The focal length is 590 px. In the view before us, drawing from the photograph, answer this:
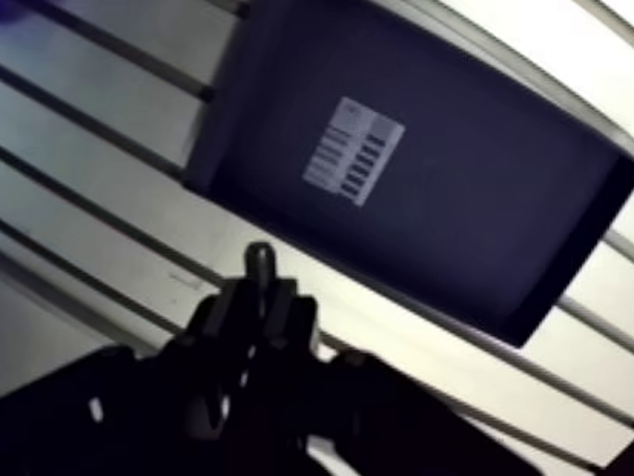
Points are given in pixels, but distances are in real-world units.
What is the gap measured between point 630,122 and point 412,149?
12.4 centimetres

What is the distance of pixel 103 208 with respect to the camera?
1.131 feet

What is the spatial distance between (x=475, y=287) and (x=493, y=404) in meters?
0.098

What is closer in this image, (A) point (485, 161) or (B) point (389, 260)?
(A) point (485, 161)

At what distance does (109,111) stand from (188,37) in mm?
64

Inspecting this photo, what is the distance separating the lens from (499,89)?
0.284m

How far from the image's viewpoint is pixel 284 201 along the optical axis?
32.2 cm

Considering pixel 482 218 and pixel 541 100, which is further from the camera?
pixel 482 218

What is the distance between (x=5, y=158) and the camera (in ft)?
1.127

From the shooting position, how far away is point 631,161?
274 mm

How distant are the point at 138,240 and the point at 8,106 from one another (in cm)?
12.1

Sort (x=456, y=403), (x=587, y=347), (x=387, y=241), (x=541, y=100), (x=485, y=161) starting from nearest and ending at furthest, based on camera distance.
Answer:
(x=541, y=100)
(x=485, y=161)
(x=387, y=241)
(x=587, y=347)
(x=456, y=403)

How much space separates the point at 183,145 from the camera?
323 millimetres

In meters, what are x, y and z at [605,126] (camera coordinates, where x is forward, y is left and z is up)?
(0.293, -0.158, 0.062)

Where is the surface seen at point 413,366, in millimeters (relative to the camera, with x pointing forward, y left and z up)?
(366, -61, -82)

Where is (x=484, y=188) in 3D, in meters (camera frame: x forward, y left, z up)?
(0.305, -0.089, 0.027)

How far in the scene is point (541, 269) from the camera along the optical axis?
0.319m

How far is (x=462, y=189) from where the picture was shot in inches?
12.10

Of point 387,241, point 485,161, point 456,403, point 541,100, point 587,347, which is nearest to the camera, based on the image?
point 541,100

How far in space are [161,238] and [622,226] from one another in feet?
0.900

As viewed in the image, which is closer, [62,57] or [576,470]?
[62,57]

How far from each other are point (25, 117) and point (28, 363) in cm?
18.2

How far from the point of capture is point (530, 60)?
0.921ft
